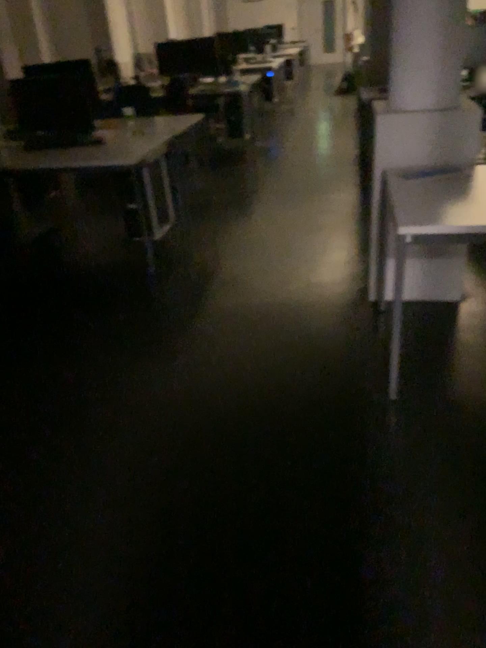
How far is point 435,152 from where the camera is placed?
100 inches

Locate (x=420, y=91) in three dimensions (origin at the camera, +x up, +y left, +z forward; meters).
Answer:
(1.04, -0.82, 2.52)

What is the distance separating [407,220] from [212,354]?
1.13m

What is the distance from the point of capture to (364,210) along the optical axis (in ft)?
14.0

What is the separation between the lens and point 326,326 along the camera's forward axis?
9.11ft

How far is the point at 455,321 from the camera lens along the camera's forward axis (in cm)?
265

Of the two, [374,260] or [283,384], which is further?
[374,260]

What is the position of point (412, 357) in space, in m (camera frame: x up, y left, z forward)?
(-0.18, -0.76, 2.43)

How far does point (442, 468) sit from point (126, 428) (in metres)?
1.19

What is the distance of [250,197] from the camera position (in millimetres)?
4855

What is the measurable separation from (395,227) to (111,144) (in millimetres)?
2520

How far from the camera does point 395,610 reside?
4.69ft

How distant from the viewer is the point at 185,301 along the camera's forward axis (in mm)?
3176

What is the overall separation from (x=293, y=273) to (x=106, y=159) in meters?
1.38

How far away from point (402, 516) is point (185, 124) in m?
3.62

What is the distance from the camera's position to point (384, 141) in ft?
8.61

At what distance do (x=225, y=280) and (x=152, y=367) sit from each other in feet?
3.25

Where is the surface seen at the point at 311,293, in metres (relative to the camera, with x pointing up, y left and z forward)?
(0.13, -0.40, 3.12)

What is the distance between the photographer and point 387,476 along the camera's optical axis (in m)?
1.84
